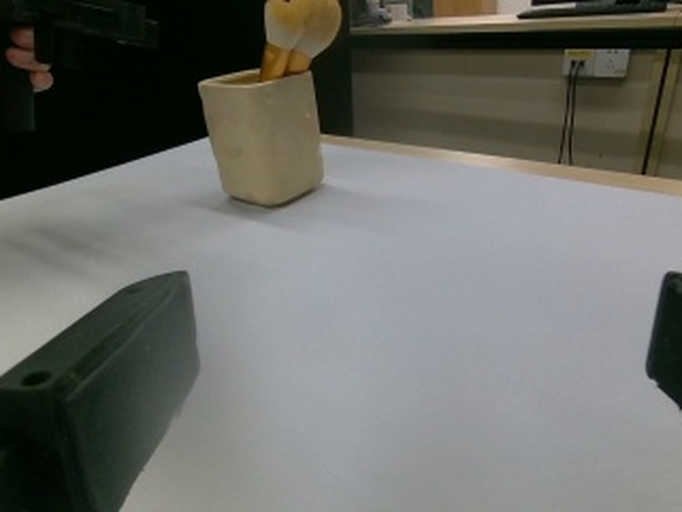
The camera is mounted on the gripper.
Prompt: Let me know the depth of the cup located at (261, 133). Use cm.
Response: approx. 39 centimetres

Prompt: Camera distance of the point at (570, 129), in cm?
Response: approx. 136 centimetres

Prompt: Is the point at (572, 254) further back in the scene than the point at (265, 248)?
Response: no

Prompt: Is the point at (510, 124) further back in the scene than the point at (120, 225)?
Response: yes

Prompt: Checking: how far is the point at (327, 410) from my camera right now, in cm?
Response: approx. 21 centimetres

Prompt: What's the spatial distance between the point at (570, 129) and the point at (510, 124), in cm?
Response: approx. 19 centimetres

